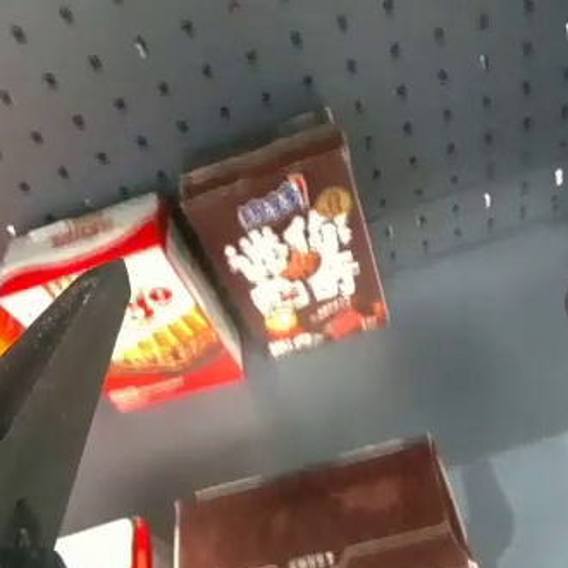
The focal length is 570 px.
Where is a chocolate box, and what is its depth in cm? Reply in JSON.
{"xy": [334, 534], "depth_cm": 15.6}
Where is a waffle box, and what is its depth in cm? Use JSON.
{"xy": [178, 350], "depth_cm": 36.4}
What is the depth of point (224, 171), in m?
0.293
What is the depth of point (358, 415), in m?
0.362
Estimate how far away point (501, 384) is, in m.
0.352
